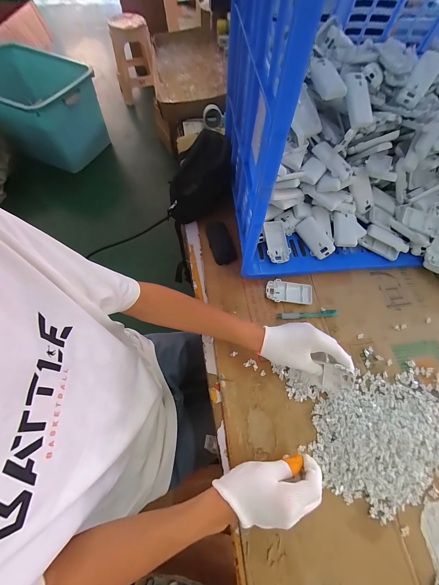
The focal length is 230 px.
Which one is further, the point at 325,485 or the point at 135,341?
the point at 135,341

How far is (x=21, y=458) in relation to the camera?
210 mm

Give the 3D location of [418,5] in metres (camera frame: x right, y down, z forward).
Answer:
(0.362, -0.521, 0.418)

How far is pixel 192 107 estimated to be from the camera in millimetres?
732

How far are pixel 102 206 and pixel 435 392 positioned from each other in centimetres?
177.8

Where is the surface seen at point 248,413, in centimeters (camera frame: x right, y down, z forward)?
(5.2, 21.3, 40.4)

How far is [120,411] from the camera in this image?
0.364 meters

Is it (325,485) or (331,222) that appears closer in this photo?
(325,485)

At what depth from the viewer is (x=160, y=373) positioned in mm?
506

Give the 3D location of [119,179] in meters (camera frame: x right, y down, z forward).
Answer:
(-0.698, -0.795, 1.613)

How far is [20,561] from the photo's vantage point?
0.210 metres

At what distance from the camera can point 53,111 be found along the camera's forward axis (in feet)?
4.067

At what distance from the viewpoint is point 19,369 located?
22.1 cm

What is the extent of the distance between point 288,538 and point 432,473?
247 millimetres

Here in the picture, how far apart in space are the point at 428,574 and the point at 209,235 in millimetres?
652

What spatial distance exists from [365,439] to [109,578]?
381 mm

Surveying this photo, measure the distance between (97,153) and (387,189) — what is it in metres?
1.716

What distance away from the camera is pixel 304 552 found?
324 millimetres

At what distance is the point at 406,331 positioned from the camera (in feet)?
1.521

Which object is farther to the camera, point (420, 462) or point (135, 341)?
point (135, 341)

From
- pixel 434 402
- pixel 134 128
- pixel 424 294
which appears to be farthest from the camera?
pixel 134 128

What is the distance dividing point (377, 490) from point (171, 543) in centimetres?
30.4

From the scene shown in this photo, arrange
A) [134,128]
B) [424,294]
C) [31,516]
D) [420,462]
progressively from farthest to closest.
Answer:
[134,128] > [424,294] > [420,462] > [31,516]
